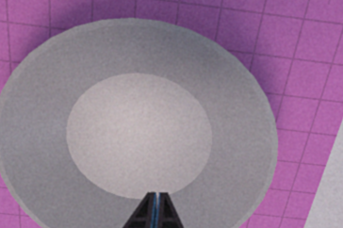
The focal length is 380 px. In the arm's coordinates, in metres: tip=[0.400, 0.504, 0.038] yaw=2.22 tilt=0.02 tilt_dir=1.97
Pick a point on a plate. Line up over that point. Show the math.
Plate: at (134, 132)
Spot straight below the gripper: (163, 128)
Offset right in the picture ~ -0.016 m
Offset up in the picture ~ -0.003 m
Picture right, in the arm's axes = (cos(yaw), sin(yaw)) = (cos(2.22), sin(2.22)) = (-0.605, 0.797)
Picture up, in the arm's axes = (-sin(yaw), cos(yaw)) = (-0.797, -0.605)
Move = offset right * picture right + offset up * picture up = -0.016 * (-0.605, 0.797) + (-0.003) * (-0.797, -0.605) = (0.012, -0.011) m
Goal = tip + move = (0.400, 0.504) + (0.012, -0.011) = (0.412, 0.493) m
Distance to move = sqrt(0.012**2 + (-0.011)**2) = 0.016 m
Lined up already (within 0.02 m)? 0.016 < 0.02, so yes
